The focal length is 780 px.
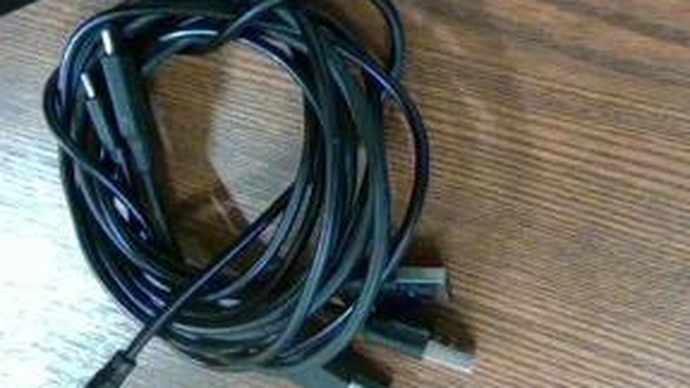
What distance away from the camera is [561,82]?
0.186 m

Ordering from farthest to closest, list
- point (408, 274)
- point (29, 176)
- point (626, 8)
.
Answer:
1. point (29, 176)
2. point (408, 274)
3. point (626, 8)

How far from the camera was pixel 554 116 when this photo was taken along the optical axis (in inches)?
7.43

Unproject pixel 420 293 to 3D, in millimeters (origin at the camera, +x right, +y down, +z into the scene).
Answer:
(20, 26, 207)

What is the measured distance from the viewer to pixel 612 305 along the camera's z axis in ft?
0.635

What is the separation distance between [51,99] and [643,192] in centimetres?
15.8

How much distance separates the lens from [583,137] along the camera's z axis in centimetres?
18.7

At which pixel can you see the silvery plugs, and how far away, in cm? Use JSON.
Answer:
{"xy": [420, 348], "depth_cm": 20.5}

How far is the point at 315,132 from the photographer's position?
0.200 m

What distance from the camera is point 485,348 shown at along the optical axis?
208 mm

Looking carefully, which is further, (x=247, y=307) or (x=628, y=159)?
(x=247, y=307)

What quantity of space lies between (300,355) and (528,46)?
99mm

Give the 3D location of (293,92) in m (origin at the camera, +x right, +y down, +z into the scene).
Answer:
(-0.014, -0.028, 0.213)

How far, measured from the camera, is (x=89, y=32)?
20.8 centimetres

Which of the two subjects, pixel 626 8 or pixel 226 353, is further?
pixel 226 353

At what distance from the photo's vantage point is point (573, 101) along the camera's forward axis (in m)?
0.186

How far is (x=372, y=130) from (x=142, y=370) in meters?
0.117

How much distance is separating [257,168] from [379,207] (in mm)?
46
